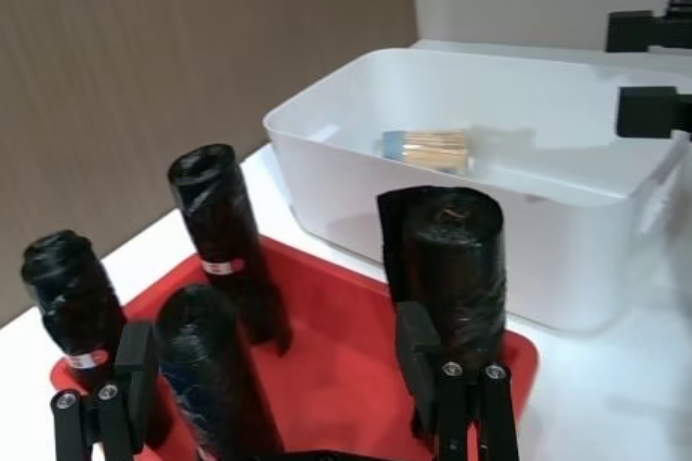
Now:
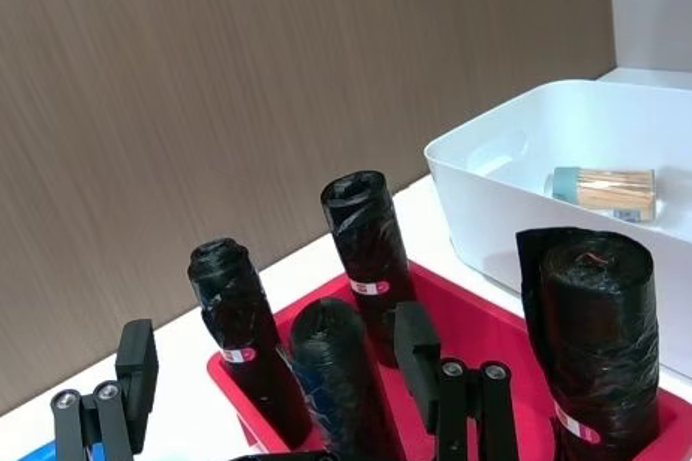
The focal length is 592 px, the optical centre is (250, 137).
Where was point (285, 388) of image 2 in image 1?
hidden
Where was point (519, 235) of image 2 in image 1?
[379, 198]
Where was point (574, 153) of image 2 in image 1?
[397, 118]
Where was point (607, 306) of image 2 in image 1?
[468, 258]
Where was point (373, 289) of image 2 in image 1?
[227, 268]
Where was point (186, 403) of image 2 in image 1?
[25, 420]
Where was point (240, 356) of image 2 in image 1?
[90, 361]
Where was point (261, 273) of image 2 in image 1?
[103, 265]
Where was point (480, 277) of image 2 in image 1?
[323, 244]
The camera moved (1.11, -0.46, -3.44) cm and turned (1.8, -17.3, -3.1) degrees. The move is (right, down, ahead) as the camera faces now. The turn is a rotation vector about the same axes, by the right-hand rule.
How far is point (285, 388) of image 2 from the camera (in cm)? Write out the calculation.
Same point in image 1: hidden, so can't triangulate
Estimated depth ~ 39.9 cm
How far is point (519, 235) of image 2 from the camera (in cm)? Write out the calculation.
Same point in image 1: (379, 198)
Lens distortion: small
Without the rotation = (379, 198) rotated by (-1.8, 17.3, 3.1) degrees = (582, 239)
Disparity in x = 582 - 519 = 63 px
Pixels from centre = 582 - 250 = 332 px
Depth = (focal length * move right - pixels from centre * move ahead) / disparity = (592 * 1.11 - 332 * (-3.44)) / 63 = (657.12 - (-1142.08)) / 63 = 1799.2 / 63 = 28.6 cm
